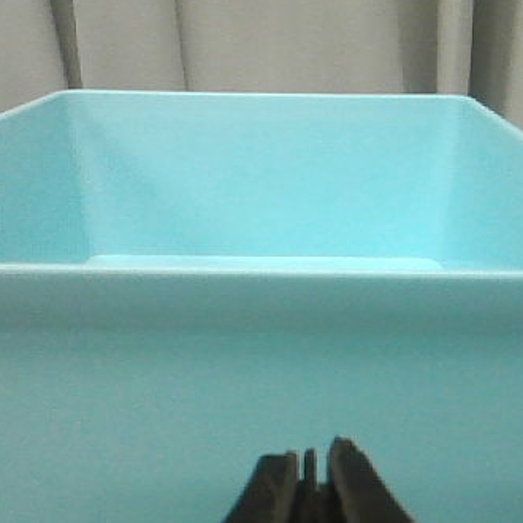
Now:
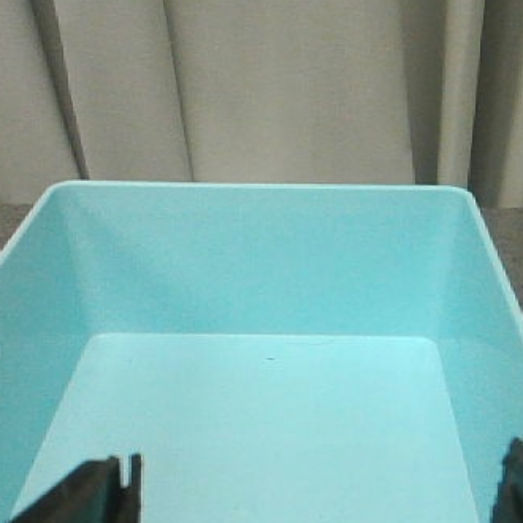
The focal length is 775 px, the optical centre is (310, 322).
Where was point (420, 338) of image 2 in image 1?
[426, 259]
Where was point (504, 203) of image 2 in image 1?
hidden
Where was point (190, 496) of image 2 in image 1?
hidden
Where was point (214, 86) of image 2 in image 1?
[218, 64]
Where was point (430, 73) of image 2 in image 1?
[425, 54]
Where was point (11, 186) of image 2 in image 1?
hidden
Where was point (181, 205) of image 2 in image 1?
[185, 112]
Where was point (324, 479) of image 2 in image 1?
hidden
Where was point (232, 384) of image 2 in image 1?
hidden
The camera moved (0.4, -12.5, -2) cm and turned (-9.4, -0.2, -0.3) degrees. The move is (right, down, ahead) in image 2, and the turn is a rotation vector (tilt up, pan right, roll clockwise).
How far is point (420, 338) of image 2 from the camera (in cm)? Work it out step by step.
Same point in image 1: (426, 259)
Lens distortion: small
With the camera's turn undone = (426, 259) rotated by (9.4, 0.2, 0.3) degrees = (433, 129)
Parallax in y = 129 - 338 = -209 px
Pixels from centre = 129 - 322 = -193 px
Depth = (focal length * move down - pixels from centre * move ahead) / parallax = (775 * (-12.5) - (-193) * (-2)) / (-209) = (-9687.5 - 386) / (-209) = -10073.5 / (-209) = 48.2 cm
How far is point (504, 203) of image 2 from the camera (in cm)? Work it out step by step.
Same point in image 1: hidden, so can't triangulate
Estimated depth ~ 67.9 cm
